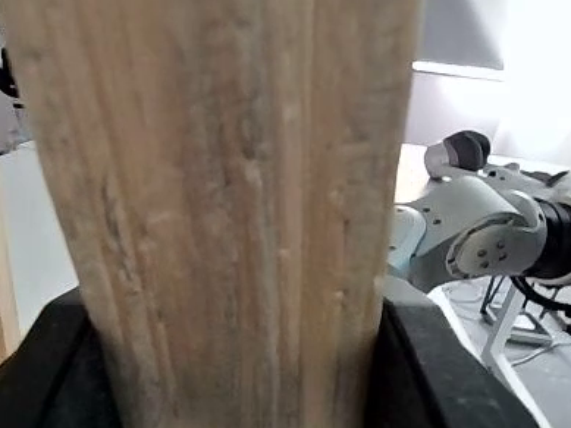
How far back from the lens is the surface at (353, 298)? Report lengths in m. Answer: That's 0.064 m.
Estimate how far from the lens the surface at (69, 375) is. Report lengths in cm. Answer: Around 5.7 cm.
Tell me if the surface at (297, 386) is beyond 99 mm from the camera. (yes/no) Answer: no
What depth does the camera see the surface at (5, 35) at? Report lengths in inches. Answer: It's roughly 2.0 in from the lens.
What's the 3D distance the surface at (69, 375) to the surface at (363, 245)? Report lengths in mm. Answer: Roughly 44 mm in a straight line.
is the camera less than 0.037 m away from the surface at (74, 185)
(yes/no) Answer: no
